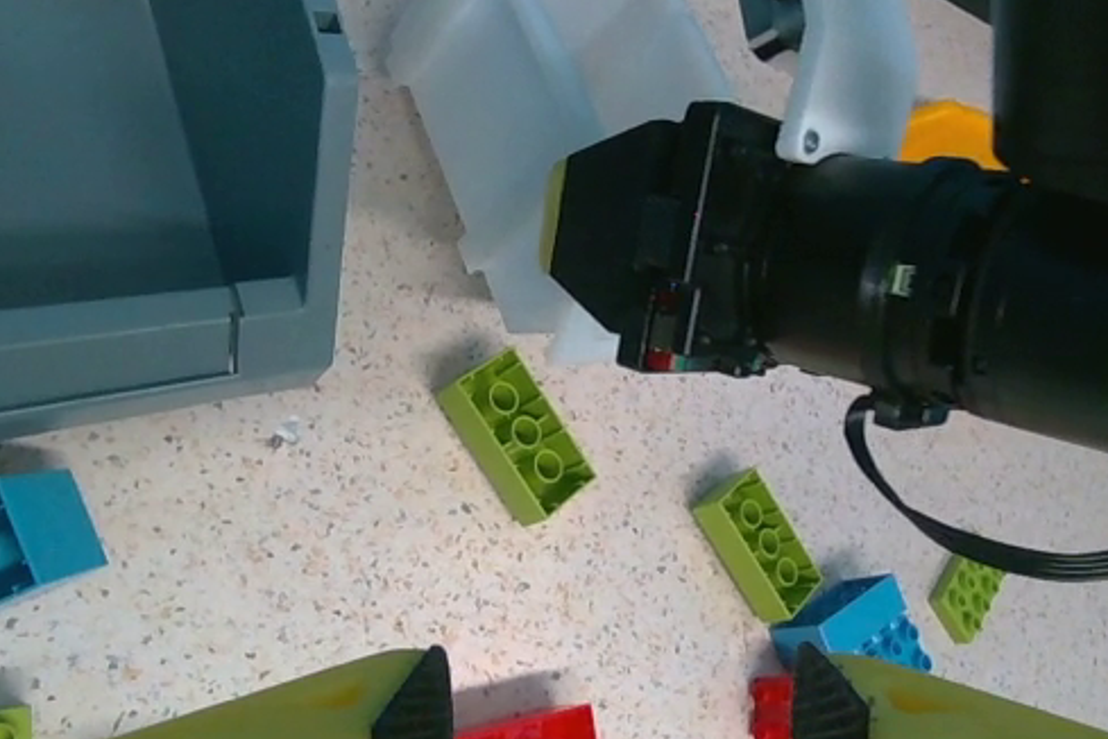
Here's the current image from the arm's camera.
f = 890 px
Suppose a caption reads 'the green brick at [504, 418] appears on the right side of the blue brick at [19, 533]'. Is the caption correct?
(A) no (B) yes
(B) yes
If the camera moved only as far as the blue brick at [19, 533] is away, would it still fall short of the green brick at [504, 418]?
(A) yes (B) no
(A) yes
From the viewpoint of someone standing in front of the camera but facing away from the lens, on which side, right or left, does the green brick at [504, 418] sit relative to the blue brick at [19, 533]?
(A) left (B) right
(B) right
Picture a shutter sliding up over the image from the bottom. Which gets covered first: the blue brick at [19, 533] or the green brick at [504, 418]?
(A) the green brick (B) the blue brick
(B) the blue brick
